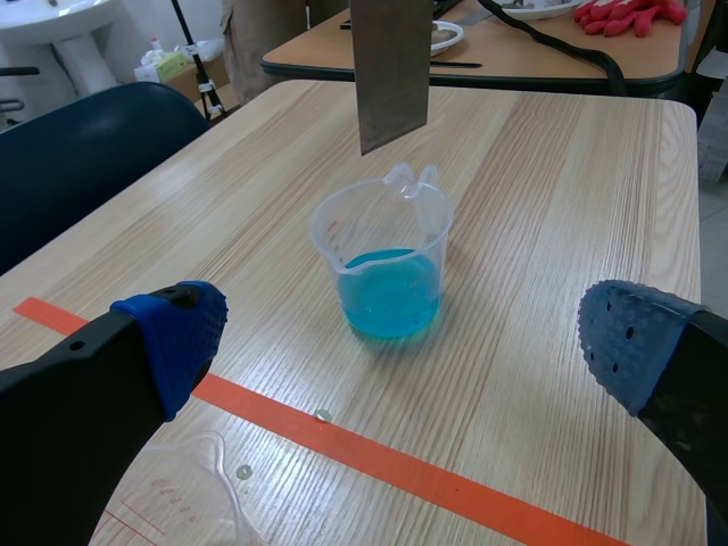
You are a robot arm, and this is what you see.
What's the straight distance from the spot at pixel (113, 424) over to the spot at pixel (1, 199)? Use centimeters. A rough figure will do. 57 cm or so.
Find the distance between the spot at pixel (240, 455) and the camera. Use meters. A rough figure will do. Its depth is about 0.28 m.
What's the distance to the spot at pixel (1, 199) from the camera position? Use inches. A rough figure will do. 20 in.
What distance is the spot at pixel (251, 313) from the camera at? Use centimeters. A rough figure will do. The depth is 36 cm.
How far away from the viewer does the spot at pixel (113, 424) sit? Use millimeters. 82 mm from the camera.
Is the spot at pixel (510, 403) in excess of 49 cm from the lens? No
